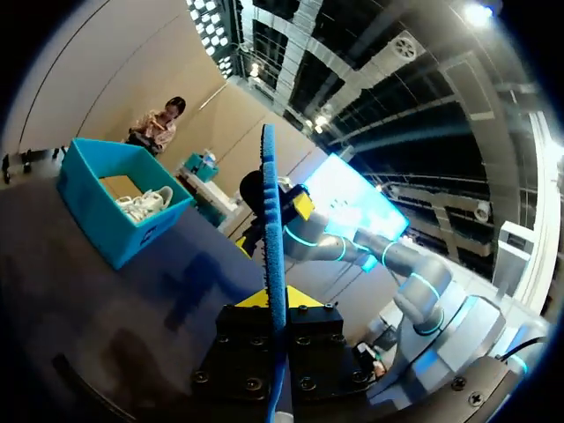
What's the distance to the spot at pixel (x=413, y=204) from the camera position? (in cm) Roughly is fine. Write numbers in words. Five hundred thirty-four centimetres.
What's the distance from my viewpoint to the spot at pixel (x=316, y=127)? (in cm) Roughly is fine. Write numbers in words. Five hundred ninety-one centimetres.
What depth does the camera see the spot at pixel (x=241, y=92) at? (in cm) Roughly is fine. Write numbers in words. Two hundred fourteen centimetres.
